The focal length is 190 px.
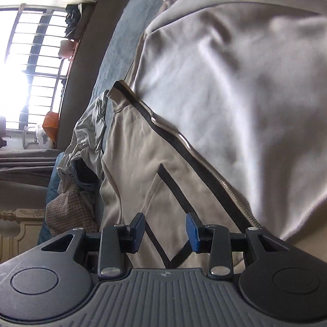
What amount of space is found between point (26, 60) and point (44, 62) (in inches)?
9.27

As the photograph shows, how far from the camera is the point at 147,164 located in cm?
32.9

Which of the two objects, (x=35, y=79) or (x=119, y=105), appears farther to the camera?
(x=35, y=79)

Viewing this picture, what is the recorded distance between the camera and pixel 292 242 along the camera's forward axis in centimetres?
12.3

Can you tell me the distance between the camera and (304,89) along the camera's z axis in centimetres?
11.9

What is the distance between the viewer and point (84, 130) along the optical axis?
0.680m

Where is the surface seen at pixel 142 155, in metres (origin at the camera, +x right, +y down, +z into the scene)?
(-0.040, -0.014, 0.350)

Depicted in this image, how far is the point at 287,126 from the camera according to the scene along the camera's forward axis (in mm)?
136

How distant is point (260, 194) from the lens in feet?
0.512

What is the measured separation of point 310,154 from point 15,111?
8.814 feet

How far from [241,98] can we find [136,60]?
31.7 cm

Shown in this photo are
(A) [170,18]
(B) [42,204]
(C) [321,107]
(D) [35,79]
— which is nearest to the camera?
(C) [321,107]

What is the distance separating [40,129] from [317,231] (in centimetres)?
227.4

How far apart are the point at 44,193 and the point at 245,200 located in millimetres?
1839

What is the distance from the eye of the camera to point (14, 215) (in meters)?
1.160

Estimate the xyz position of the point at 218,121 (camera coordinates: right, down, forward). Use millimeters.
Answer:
(62, -49, 204)

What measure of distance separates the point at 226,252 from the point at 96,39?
64.21 inches

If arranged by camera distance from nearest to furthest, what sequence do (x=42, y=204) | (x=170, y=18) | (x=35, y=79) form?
(x=170, y=18), (x=42, y=204), (x=35, y=79)

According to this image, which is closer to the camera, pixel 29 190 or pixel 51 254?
pixel 51 254

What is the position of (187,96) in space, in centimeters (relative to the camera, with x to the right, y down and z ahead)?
(3.3, -9.5, 25.4)

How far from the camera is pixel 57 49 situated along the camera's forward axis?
5.184 feet

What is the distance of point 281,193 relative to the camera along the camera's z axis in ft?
0.456

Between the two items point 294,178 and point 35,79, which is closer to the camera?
point 294,178
